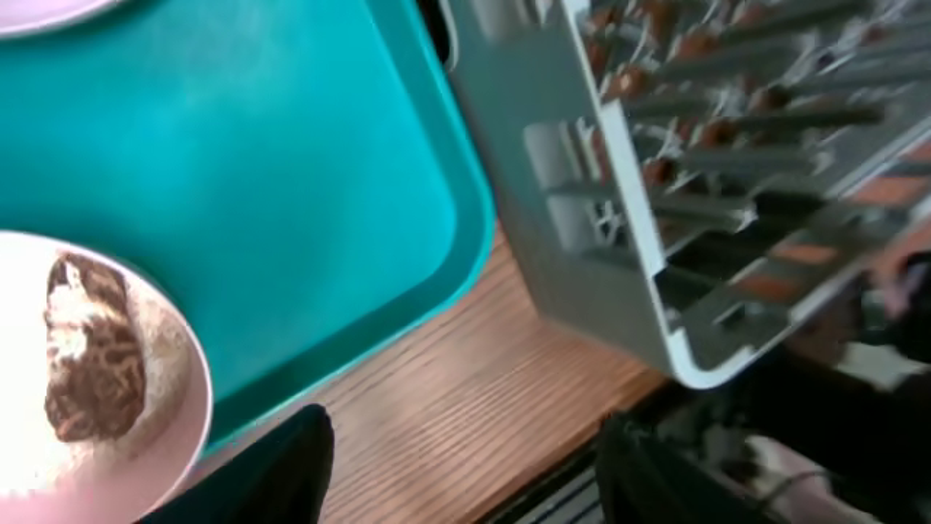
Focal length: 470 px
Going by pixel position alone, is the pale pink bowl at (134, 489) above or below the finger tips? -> below
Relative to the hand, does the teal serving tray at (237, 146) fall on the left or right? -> left
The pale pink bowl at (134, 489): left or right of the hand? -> left
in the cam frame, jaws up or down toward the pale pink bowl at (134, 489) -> down
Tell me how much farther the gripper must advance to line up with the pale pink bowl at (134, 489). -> 5.5 cm
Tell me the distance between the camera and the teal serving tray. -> 20.0 cm
